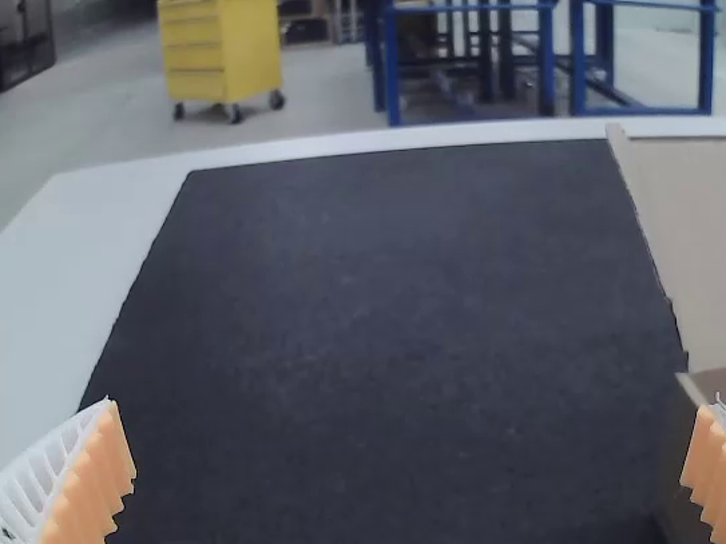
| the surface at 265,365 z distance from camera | 0.518 meters |
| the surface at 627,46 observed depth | 5.988 meters |
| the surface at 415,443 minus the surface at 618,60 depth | -4.809 meters |
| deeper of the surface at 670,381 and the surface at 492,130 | the surface at 492,130 |
